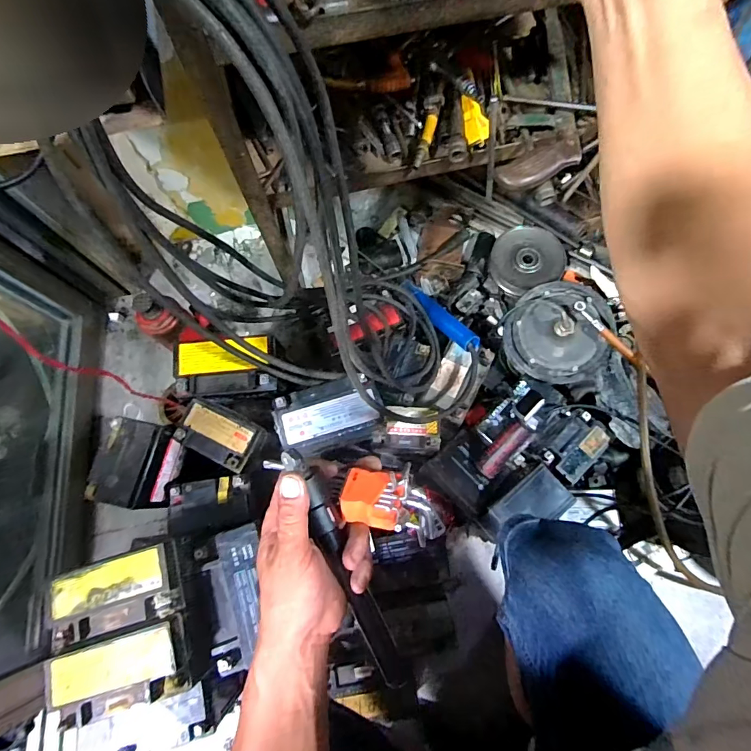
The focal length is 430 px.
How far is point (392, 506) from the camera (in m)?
0.367
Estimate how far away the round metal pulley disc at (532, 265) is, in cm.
82.8
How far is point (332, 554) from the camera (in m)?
0.368
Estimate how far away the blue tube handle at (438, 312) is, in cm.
78.4
